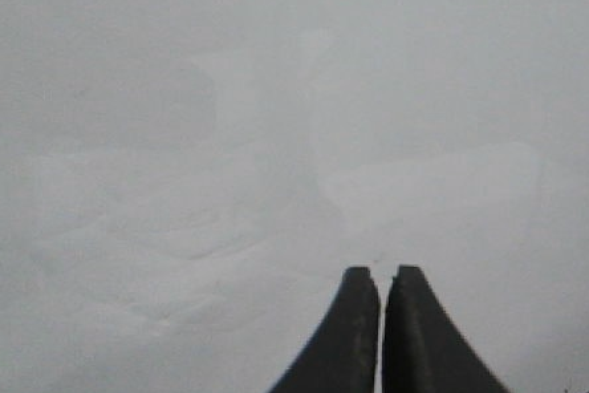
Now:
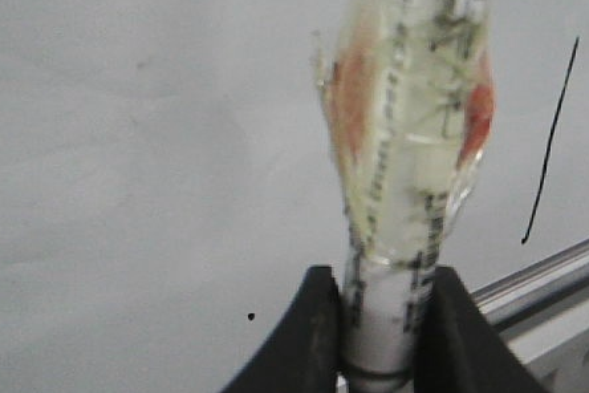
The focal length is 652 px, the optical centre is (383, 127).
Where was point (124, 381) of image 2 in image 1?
out of view
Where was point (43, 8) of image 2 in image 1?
[318, 244]
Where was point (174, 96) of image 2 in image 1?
hidden
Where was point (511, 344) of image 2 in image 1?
out of view
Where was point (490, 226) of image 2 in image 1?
out of view
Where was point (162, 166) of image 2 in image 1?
hidden
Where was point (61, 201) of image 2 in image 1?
hidden
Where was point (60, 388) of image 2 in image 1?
out of view
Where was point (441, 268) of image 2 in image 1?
on the gripper
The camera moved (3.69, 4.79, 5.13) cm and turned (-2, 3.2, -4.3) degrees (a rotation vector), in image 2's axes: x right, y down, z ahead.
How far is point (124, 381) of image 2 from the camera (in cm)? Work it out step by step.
Same point in image 1: out of view, so can't triangulate
Estimated depth ≈ 17.9 cm
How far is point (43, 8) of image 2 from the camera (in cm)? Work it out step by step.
Same point in image 1: (318, 244)
Lens distortion: small
Without the rotation = (318, 244) rotated by (2, -3.2, 4.3) degrees = (274, 215)
Disparity in x = 274 − 43 = 231 px
Pixels from centre = 274 − 383 = -109 px
Depth = (focal length × move right − pixels from centre × move ahead) ÷ disparity = (652 × 3.69 − (-109) × 5.13) ÷ 231 = (2405.88 − (-559.17)) ÷ 231 = 2965.05 ÷ 231 = 12.8 cm
